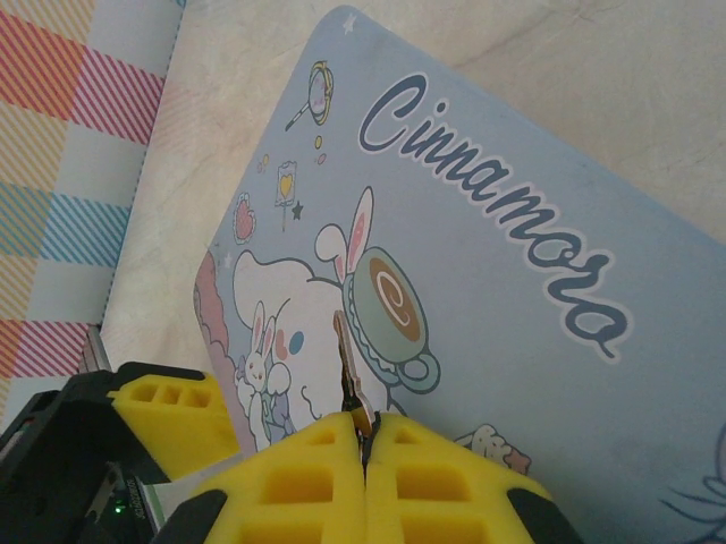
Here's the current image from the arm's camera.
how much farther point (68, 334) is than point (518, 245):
53 cm
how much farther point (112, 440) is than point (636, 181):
6 cm
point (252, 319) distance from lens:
15 cm
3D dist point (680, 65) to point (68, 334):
71 cm
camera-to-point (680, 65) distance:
13 cm
